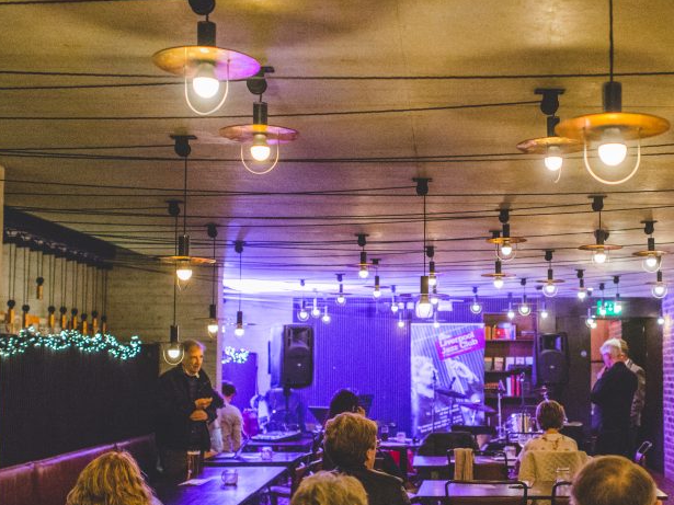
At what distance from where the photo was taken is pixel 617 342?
9244 millimetres

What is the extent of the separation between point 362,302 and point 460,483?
1169cm

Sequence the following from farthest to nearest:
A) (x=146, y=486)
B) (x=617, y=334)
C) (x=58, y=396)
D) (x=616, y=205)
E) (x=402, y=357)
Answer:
1. (x=402, y=357)
2. (x=617, y=334)
3. (x=58, y=396)
4. (x=616, y=205)
5. (x=146, y=486)

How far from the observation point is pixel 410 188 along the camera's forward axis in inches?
255

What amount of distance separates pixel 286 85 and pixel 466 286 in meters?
10.9

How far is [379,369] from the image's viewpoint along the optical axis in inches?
683

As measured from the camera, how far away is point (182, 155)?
17.9ft

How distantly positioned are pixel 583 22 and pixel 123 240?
23.7 feet

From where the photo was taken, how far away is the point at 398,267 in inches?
465

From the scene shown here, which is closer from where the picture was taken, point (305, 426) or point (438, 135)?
point (438, 135)

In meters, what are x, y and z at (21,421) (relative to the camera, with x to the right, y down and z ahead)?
(-2.52, 1.38, 7.52)

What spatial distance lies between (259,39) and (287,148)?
1807 millimetres

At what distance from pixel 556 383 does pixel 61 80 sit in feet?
36.1

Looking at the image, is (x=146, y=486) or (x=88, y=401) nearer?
(x=146, y=486)

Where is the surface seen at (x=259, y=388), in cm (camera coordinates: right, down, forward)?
(-149, 266, 1749)

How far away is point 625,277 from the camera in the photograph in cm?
1240

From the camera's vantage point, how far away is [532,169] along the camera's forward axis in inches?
224

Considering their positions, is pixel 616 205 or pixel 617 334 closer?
pixel 616 205

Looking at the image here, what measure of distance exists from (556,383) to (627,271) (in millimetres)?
2926

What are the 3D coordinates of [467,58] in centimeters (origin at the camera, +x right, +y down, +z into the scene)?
(55, -81, 369)

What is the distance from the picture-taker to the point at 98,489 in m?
3.20

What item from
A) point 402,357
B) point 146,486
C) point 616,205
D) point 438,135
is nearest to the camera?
point 146,486

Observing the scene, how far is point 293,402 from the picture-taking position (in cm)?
1648
